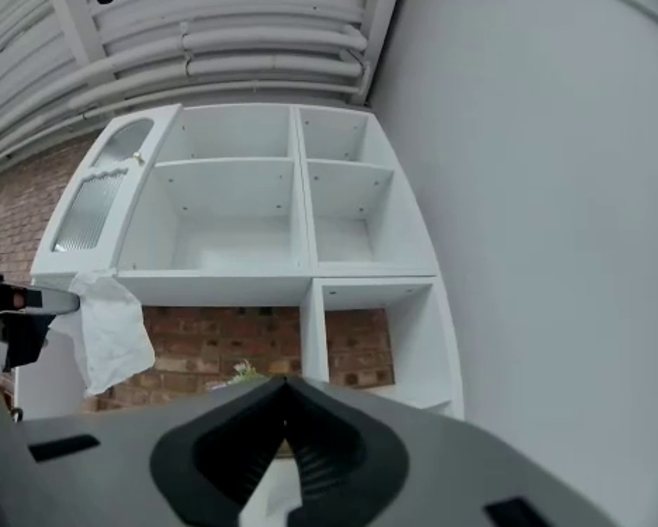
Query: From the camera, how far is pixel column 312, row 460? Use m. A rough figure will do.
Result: 0.07 m
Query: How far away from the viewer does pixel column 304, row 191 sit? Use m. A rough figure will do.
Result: 0.48 m
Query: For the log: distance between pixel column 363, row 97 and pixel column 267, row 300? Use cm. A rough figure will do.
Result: 148 cm
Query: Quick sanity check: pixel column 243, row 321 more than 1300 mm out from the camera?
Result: No
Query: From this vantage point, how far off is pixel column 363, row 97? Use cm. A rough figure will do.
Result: 126 cm
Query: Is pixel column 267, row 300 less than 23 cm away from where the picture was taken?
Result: No
